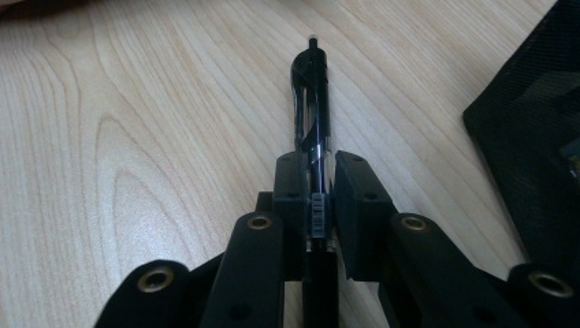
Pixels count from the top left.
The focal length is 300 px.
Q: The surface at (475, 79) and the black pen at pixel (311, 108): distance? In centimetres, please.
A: ~8.9 centimetres
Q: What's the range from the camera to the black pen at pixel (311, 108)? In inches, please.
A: Somewhere near 4.1 inches.
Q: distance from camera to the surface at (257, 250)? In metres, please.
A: 0.063 metres or so.
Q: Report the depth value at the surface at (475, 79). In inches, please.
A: Estimated at 5.5 inches.
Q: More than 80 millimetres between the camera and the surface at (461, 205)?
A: yes
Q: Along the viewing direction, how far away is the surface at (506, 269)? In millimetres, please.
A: The depth is 104 millimetres.
